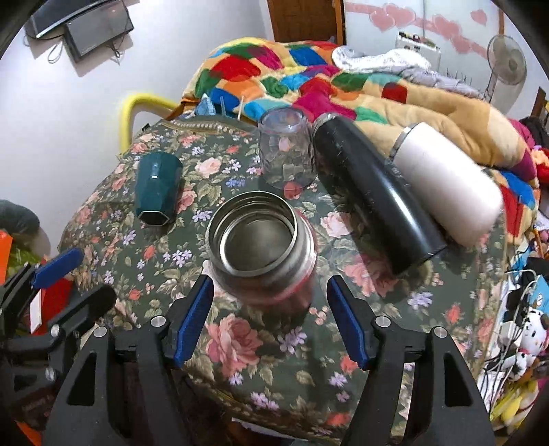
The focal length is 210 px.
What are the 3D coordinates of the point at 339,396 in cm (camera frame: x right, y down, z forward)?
(6.7, 15.7, 14.1)

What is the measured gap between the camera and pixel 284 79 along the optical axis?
641mm

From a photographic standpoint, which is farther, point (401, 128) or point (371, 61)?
point (371, 61)

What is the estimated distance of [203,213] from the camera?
0.893 ft

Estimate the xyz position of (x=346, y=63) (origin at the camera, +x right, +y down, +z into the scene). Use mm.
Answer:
(329, -679, 639)

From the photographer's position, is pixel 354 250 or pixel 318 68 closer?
pixel 354 250

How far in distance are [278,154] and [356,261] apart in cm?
14.0

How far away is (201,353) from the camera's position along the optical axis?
18.6 cm

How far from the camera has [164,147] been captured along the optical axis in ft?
1.823

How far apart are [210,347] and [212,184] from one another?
21.7 cm

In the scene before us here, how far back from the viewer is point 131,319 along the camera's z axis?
21.9 centimetres

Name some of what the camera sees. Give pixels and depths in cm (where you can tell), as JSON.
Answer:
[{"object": "black flask", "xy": [374, 192], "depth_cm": 17.5}, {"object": "white flask", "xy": [446, 182], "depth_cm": 14.9}, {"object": "clear glass", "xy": [285, 154]}, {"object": "red steel-rimmed cup", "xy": [264, 250], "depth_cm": 10.7}]

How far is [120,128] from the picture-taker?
3.195ft

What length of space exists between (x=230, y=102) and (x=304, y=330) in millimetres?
597

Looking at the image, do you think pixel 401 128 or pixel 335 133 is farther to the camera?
pixel 401 128

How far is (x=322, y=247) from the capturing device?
218 mm

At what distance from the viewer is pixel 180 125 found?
23.99 inches

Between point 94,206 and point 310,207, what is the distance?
1.666 feet
